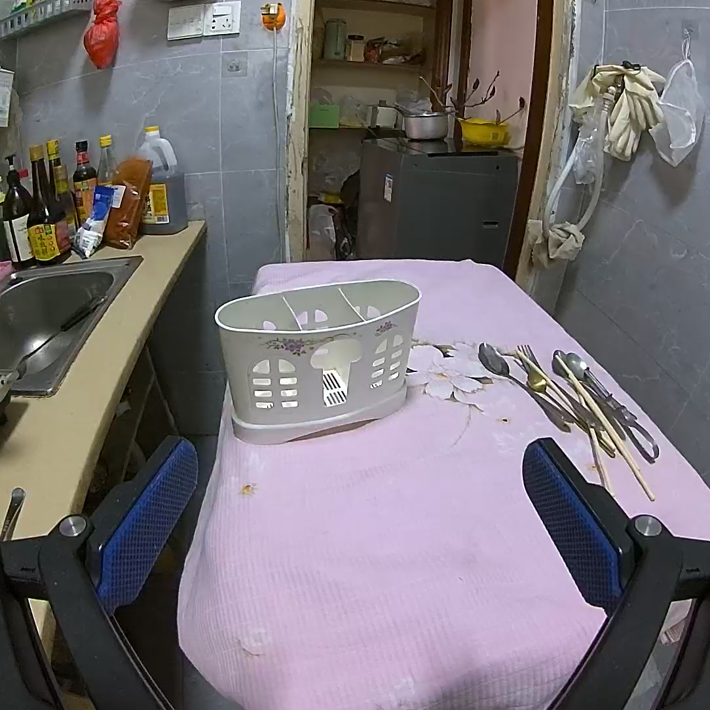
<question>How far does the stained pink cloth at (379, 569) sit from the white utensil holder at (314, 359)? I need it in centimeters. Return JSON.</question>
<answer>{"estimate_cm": 17.8}</answer>
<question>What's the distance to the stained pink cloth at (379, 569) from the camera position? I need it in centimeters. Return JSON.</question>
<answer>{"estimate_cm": 26.3}</answer>
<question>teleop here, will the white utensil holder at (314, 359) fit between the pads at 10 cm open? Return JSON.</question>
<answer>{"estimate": false}</answer>
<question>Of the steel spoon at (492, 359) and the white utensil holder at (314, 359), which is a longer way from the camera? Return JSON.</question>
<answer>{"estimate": "steel spoon"}</answer>
